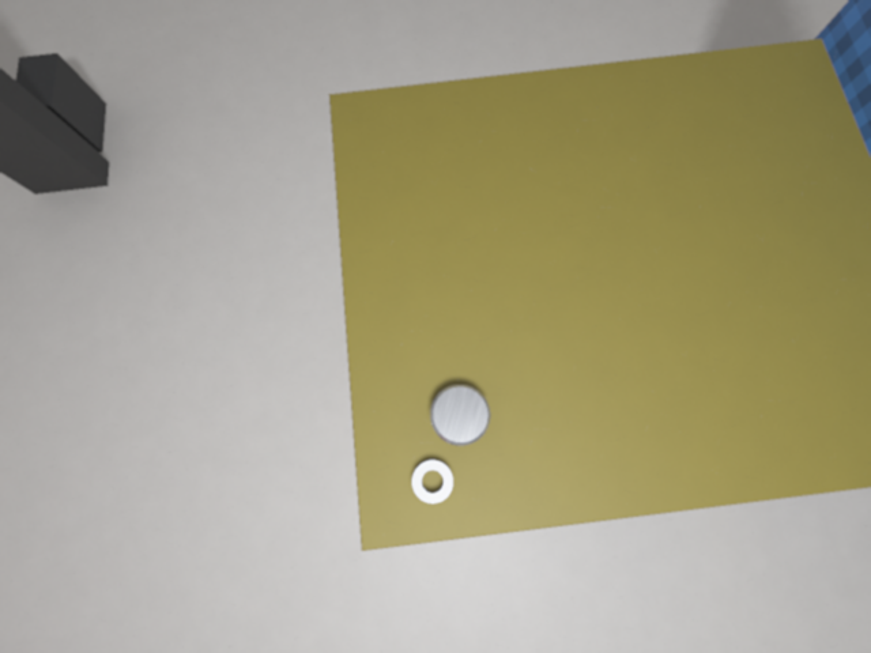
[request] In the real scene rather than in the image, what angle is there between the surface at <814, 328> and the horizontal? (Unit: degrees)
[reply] 0°.
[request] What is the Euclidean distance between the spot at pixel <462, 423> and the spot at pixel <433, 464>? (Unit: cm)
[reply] 7.0cm.
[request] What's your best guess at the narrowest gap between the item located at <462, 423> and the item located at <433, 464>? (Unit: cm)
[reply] 2.9cm.
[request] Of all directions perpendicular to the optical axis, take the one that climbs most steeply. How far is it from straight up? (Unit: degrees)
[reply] 75°.
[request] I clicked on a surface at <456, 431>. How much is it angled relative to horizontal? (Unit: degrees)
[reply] 0°.
